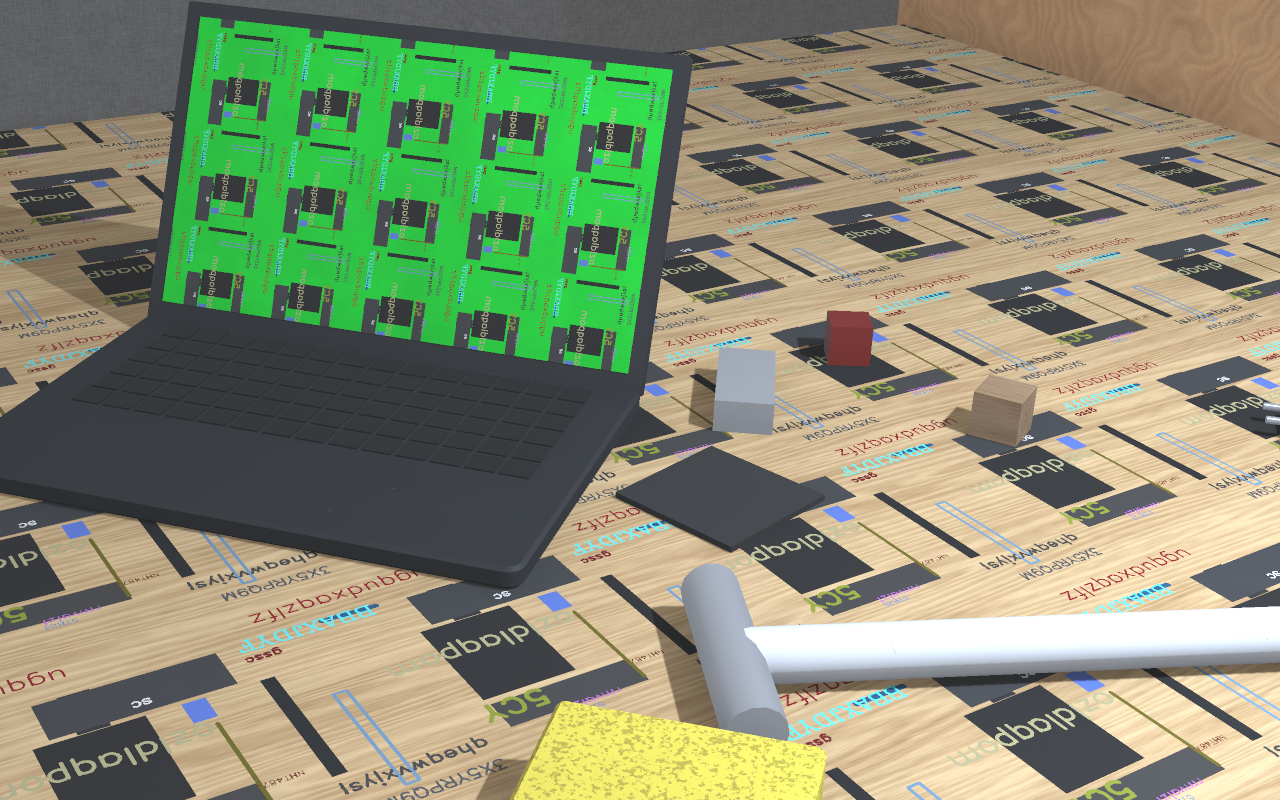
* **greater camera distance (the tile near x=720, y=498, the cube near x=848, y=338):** the cube
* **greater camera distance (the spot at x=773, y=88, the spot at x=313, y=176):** the spot at x=773, y=88
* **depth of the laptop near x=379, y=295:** 995 mm
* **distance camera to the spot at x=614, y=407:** 940 mm
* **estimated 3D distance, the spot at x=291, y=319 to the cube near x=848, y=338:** 336 mm
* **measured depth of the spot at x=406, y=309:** 991 mm
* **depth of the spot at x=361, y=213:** 997 mm
